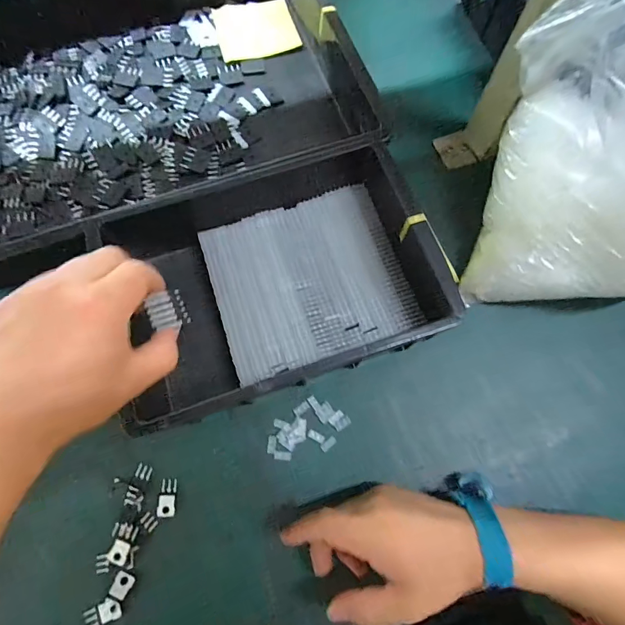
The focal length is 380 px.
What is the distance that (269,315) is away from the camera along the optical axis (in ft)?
1.24

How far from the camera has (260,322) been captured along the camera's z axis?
0.38 metres

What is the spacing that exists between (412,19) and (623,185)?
0.39 metres

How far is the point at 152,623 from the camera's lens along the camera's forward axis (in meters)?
0.33

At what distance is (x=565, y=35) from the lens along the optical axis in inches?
9.93

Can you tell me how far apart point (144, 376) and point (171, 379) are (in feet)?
0.44

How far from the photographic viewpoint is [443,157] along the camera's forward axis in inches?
18.64

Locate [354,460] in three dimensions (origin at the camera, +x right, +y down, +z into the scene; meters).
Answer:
(0.040, 0.139, 0.363)

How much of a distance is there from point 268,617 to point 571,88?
1.702 ft

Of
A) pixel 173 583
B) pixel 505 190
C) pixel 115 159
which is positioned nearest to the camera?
pixel 173 583

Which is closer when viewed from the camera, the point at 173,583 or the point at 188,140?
the point at 173,583

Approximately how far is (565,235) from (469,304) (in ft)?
0.35

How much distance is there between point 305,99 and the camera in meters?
0.47

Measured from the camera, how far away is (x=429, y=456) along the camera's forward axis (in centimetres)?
36.7

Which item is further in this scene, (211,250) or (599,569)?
(211,250)

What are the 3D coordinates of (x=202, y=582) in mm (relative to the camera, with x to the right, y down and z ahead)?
(-97, 237, 338)

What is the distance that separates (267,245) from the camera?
15.69 inches

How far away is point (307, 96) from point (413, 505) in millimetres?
464

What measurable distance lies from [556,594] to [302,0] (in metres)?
0.71

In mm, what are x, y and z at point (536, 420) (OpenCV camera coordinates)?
(214, 103, 367)

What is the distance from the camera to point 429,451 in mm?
369

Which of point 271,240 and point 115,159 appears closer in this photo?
point 271,240

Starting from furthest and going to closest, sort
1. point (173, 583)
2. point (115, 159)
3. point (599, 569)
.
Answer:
1. point (115, 159)
2. point (173, 583)
3. point (599, 569)
